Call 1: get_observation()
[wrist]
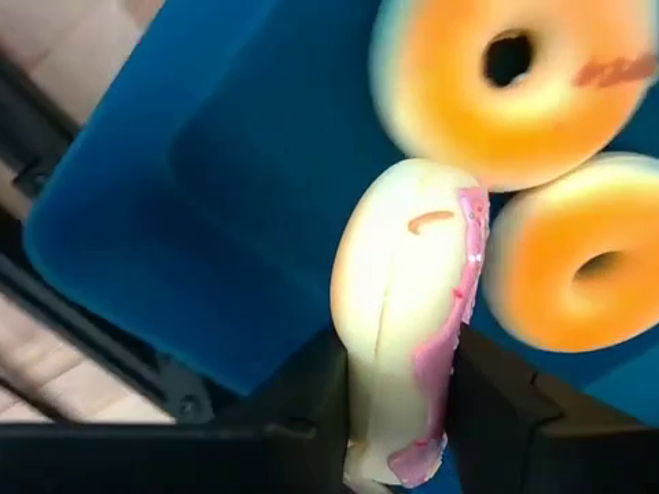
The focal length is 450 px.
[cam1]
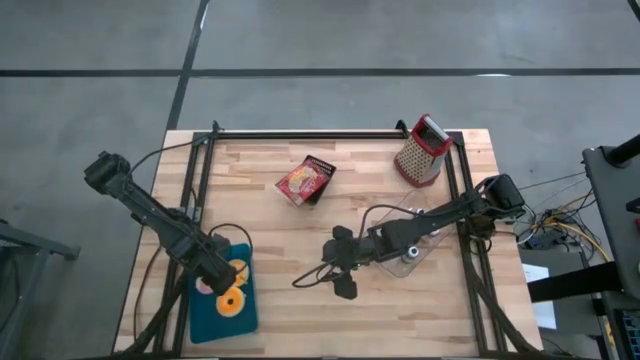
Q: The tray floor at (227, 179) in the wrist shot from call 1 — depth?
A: About 0.183 m.
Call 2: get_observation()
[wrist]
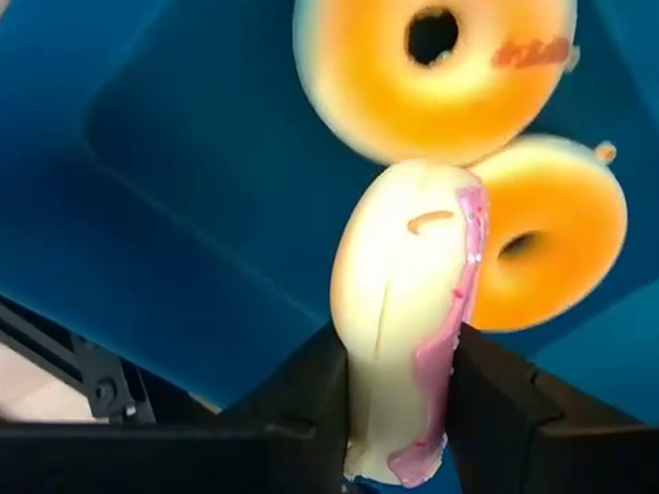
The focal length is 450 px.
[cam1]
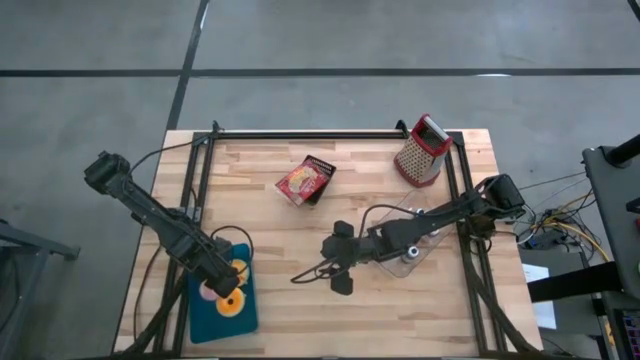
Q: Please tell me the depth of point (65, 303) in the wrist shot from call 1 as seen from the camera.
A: About 0.203 m.
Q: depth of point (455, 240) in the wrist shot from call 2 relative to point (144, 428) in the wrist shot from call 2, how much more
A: About 0.047 m.
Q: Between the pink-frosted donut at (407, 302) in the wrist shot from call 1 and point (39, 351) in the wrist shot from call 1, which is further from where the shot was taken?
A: Point (39, 351) in the wrist shot from call 1.
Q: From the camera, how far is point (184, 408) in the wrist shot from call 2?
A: About 0.166 m.
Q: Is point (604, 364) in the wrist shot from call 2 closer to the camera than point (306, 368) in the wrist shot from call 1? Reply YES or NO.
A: NO.
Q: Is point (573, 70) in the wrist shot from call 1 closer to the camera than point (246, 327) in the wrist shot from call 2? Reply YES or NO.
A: YES.
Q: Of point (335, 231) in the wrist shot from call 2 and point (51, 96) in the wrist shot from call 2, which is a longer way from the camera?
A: Point (335, 231) in the wrist shot from call 2.
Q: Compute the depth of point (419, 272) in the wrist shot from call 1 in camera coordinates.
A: About 0.081 m.
